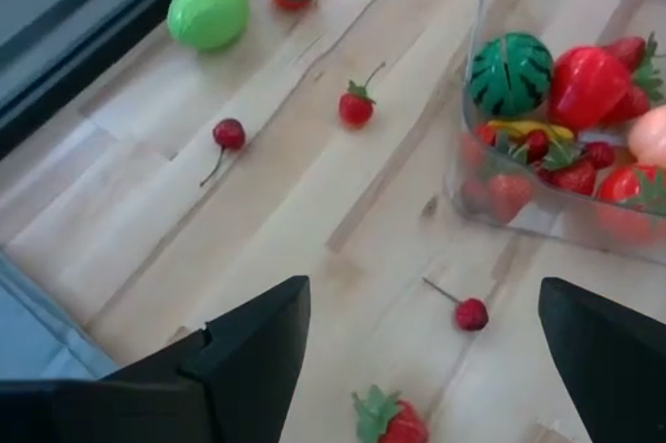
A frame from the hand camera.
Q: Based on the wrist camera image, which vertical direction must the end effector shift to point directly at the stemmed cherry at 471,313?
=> down
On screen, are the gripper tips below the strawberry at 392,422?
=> no
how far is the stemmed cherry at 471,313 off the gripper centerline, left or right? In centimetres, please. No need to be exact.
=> right by 4 cm
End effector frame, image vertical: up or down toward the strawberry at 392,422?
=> down
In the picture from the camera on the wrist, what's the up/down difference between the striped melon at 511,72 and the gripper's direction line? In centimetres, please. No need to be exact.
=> up by 5 cm
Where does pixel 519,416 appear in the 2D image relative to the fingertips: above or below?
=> below
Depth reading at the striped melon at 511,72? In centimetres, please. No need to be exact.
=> 29 cm
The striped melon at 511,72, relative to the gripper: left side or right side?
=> right
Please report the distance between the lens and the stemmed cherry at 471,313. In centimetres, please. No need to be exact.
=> 27 cm
